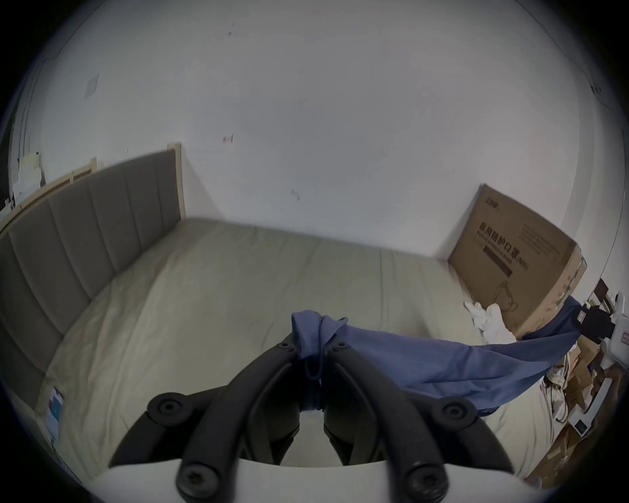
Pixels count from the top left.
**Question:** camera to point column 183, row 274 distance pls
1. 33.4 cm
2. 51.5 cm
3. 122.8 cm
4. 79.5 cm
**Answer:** 2. 51.5 cm

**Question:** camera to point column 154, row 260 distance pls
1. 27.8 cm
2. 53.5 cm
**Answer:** 2. 53.5 cm

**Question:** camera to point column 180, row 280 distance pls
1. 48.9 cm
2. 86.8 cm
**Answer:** 1. 48.9 cm

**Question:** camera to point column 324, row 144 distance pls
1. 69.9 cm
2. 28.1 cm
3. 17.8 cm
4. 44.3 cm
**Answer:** 1. 69.9 cm

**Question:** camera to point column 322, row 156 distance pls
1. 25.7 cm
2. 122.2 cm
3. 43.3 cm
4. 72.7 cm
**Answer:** 4. 72.7 cm

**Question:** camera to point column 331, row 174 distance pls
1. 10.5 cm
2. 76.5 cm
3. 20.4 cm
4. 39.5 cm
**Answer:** 2. 76.5 cm

